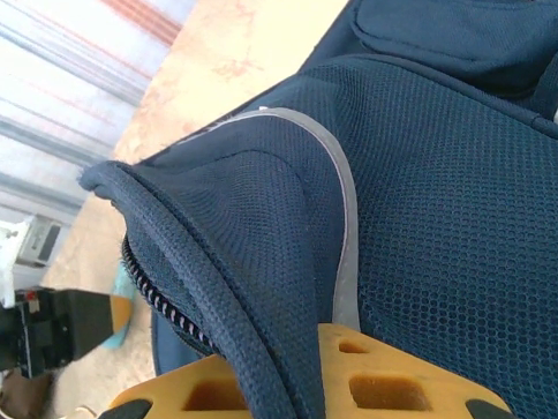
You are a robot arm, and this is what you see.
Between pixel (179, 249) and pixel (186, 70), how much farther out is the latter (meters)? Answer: roughly 0.490 metres
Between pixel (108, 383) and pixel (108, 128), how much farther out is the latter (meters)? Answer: roughly 0.234 metres
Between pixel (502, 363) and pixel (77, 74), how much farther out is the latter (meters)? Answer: roughly 0.517 metres
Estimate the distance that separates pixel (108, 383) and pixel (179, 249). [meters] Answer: roughly 0.435 metres
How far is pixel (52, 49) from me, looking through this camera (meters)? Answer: roughly 0.602 metres
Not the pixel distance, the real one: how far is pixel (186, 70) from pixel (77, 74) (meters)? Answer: roughly 0.177 metres
